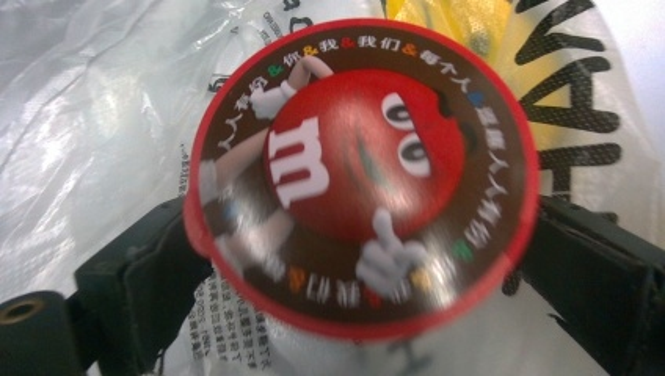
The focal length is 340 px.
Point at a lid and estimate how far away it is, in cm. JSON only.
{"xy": [361, 202], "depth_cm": 5.7}
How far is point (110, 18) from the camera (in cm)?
15.7
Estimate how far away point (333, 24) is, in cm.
7.1
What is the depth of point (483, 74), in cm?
6.5
